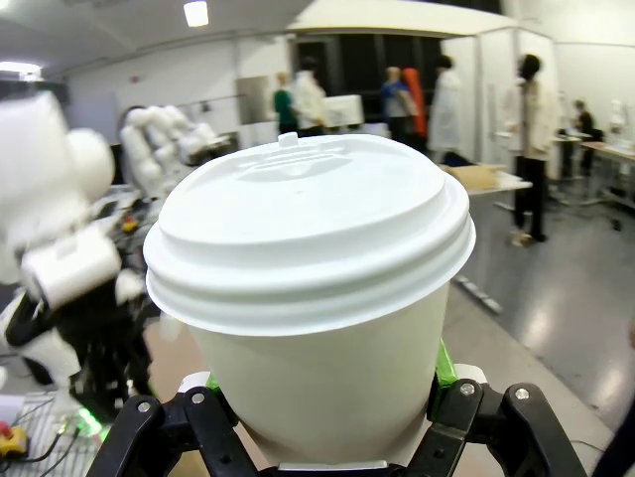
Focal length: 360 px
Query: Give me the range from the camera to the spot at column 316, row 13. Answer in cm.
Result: 558.9 centimetres or so.
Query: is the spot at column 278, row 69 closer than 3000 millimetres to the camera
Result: No
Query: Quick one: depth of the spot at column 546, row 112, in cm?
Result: Approximately 249.2 centimetres.
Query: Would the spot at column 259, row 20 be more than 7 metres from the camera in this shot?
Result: No
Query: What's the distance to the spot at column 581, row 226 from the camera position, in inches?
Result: It's roughly 135.4 inches from the lens.
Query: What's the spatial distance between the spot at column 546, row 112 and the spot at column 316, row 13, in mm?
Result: That's roughly 4788 millimetres.
